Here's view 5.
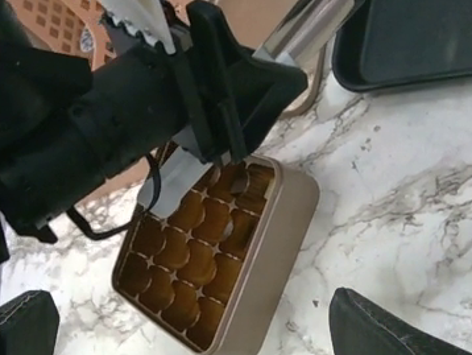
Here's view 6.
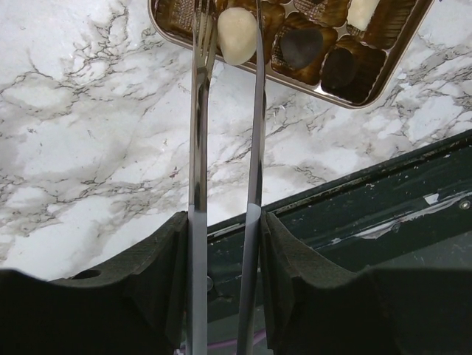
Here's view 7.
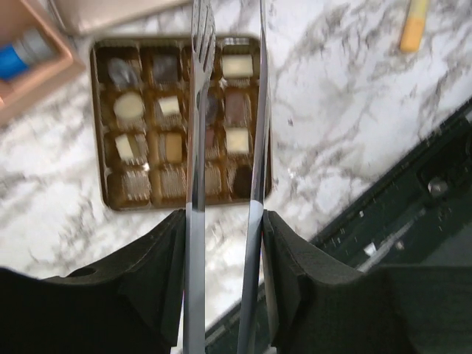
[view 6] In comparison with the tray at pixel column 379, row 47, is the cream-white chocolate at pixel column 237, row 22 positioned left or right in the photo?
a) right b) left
b) left

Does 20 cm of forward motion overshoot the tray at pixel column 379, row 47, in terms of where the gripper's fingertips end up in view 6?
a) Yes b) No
a) Yes

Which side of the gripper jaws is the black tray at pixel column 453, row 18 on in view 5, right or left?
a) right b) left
a) right

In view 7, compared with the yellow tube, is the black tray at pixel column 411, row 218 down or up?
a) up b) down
b) down

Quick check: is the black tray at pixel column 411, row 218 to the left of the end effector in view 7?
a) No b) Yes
a) No

